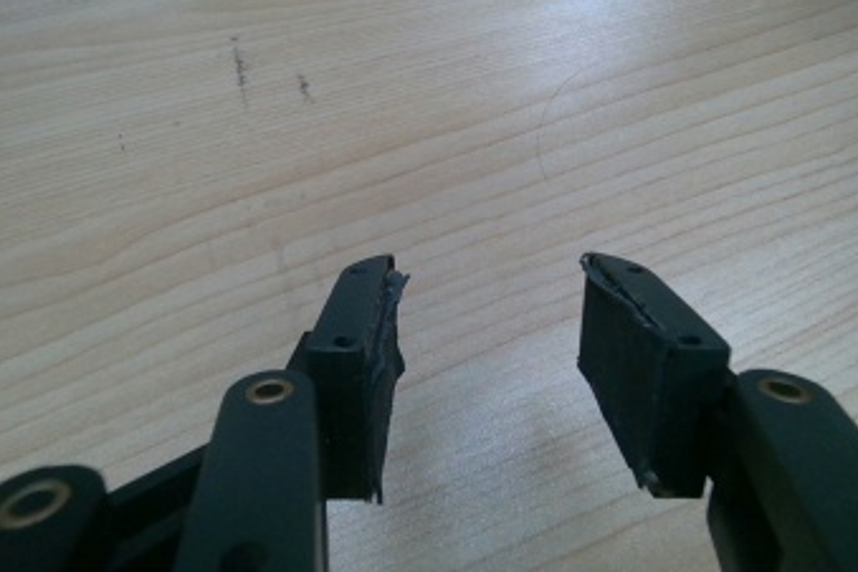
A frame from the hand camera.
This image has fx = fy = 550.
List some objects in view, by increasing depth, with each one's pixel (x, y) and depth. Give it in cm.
- round metallic gold object: [780, 388]; 8.6 cm
- round metallic gold object: [272, 391]; 8.9 cm

